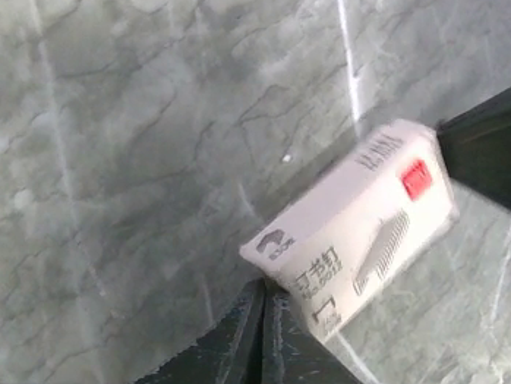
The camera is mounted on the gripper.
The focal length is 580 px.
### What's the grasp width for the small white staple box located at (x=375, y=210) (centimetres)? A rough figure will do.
Around 3 centimetres across.

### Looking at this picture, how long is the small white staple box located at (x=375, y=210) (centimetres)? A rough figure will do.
It's 5 centimetres long.

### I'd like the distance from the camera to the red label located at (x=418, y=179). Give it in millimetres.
I'd estimate 146 millimetres.

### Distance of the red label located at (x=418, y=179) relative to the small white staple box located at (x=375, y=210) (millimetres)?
Best guess: 15 millimetres.

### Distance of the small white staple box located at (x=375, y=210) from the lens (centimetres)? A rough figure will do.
14 centimetres or so.

